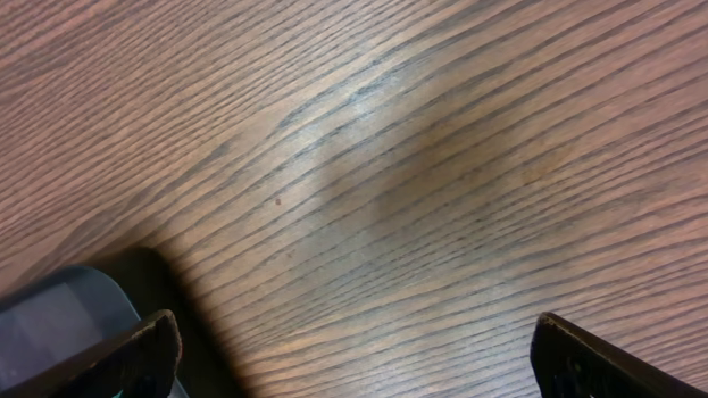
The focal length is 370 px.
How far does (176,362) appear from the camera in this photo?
0.096 metres

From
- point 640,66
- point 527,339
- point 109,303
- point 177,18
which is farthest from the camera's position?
point 109,303

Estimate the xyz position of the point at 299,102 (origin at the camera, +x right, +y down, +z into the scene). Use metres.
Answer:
(-0.029, -0.051, 0.194)

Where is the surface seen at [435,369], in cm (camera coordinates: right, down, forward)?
(5.0, 10.3, 22.3)

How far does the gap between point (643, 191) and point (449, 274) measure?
106mm

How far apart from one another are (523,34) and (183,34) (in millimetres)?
171

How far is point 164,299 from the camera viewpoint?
210 millimetres

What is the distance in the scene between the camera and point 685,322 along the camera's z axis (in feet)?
0.648

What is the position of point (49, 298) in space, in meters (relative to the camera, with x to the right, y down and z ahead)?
(-0.202, 0.066, 0.242)

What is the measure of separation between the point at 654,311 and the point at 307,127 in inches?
8.32

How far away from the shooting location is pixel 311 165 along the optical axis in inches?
7.93

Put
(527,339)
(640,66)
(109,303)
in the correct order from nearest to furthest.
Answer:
(640,66)
(527,339)
(109,303)

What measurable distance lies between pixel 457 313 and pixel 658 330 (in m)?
0.108

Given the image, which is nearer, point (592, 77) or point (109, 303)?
point (592, 77)

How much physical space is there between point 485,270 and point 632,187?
84 millimetres

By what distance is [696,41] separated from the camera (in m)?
0.165

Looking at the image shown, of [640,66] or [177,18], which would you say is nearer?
[640,66]

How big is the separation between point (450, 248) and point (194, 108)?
0.526ft

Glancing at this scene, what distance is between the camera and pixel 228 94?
19.7 centimetres

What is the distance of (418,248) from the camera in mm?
206

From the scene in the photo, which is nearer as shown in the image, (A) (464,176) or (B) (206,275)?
(A) (464,176)

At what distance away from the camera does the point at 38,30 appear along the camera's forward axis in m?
0.201

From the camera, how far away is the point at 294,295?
0.222m
